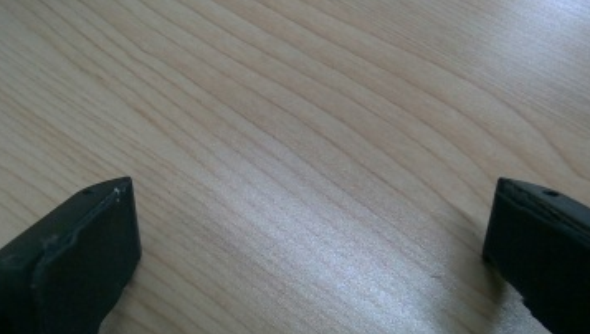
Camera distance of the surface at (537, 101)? 12.4 cm.
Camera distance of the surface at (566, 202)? 7.1 cm.
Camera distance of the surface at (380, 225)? 10.2 cm.
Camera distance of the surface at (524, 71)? 13.0 cm.
